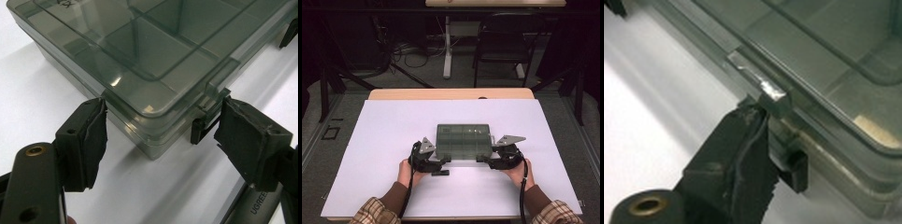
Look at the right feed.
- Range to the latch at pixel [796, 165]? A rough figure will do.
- 10 centimetres
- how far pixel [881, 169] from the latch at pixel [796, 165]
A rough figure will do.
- 3 centimetres
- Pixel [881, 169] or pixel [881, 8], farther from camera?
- pixel [881, 8]
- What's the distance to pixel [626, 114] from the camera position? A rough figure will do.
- 17 centimetres
